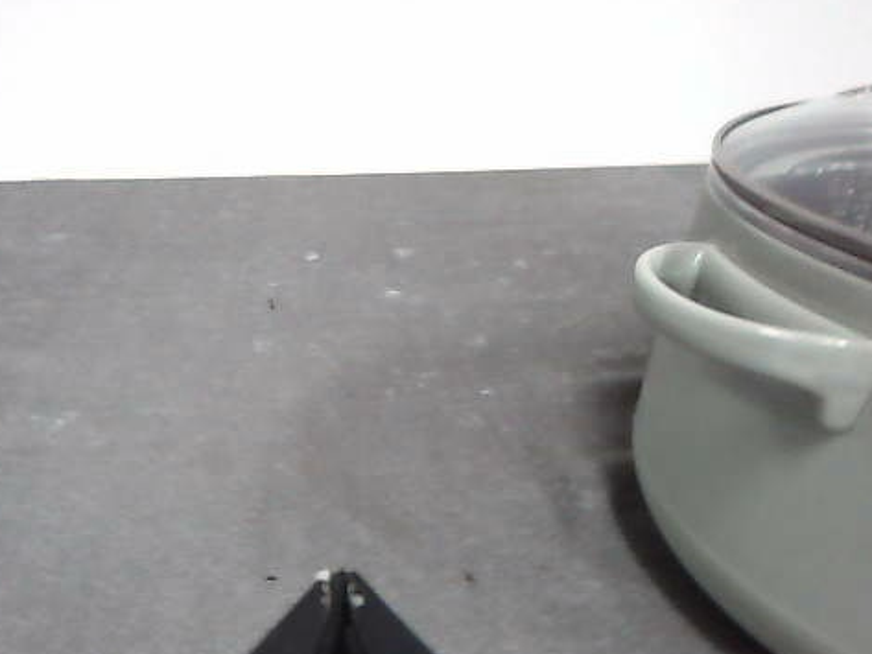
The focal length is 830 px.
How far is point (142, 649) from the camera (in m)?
0.279
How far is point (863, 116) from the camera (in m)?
0.322
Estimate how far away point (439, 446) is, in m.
0.380
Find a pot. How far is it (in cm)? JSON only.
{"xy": [788, 468], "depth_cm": 22.9}
